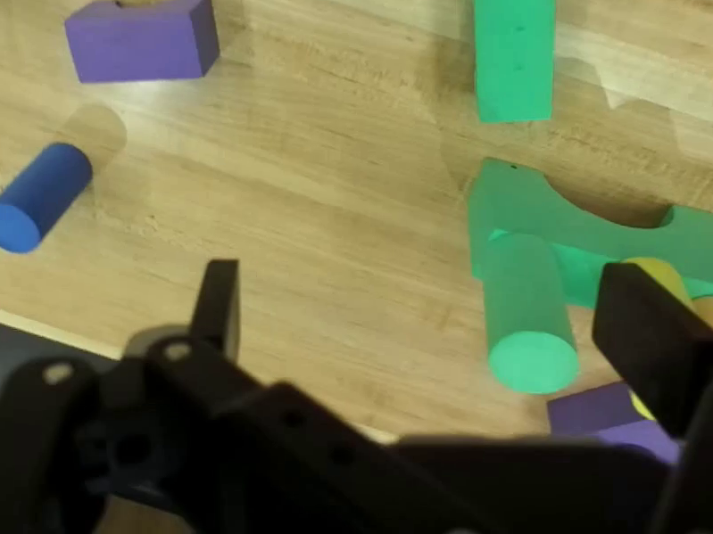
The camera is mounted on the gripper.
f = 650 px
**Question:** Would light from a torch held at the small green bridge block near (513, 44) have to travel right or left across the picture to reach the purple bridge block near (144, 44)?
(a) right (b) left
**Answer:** (b) left

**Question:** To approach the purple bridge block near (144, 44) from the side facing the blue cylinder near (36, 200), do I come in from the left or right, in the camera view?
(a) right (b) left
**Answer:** (b) left

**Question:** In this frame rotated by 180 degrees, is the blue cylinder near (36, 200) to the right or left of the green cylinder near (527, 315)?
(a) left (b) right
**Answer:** (b) right

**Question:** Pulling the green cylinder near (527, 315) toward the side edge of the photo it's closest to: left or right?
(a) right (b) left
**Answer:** (a) right

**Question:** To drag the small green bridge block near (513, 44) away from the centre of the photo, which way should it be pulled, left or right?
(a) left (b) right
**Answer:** (b) right

